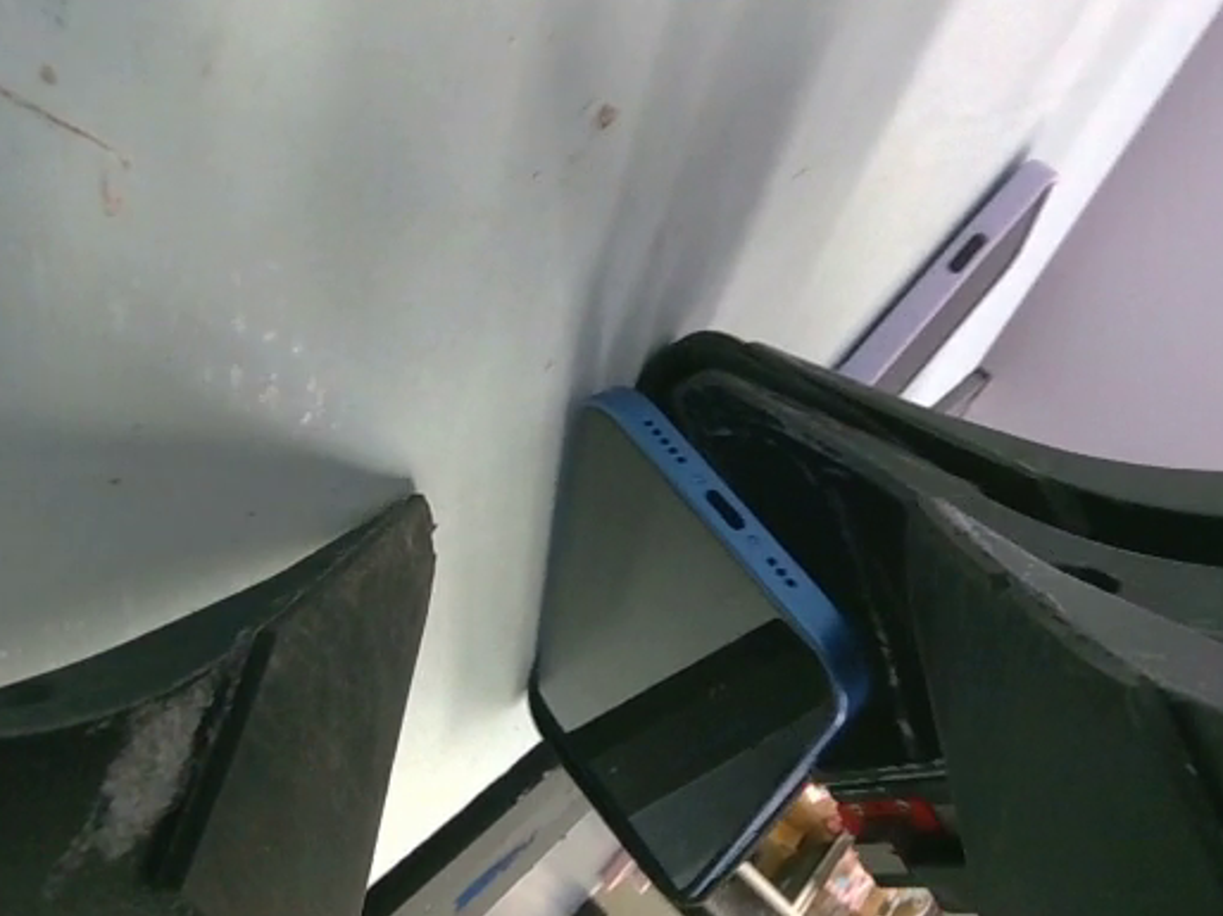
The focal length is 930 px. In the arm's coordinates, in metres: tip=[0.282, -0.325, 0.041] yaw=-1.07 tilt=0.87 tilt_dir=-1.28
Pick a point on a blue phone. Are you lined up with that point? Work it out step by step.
Blue phone: pixel (684, 667)
Spot straight below the gripper: (528, 410)
Gap right in the picture ≈ -0.006 m (measured parallel to the ground, though from here the point appears right of the landing spot)
Gap up in the picture ≈ -0.053 m
Picture right, in the arm's axes = (cos(yaw), sin(yaw)) = (cos(-1.07), sin(-1.07)) = (0.480, -0.877)
Picture up, in the arm's axes = (-sin(yaw), cos(yaw)) = (0.877, 0.480)
Move = gap right * picture right + gap up * picture up = -0.006 * (0.480, -0.877) + (-0.053) * (0.877, 0.480) = (-0.049, -0.020) m
New position = tip + move = (0.282, -0.325) + (-0.049, -0.020) = (0.233, -0.345) m
Distance to move = sqrt((-0.049)^2 + (-0.020)^2) = 0.053 m
Lined up (within 0.02 m)? 0.053 >= 0.02, so no
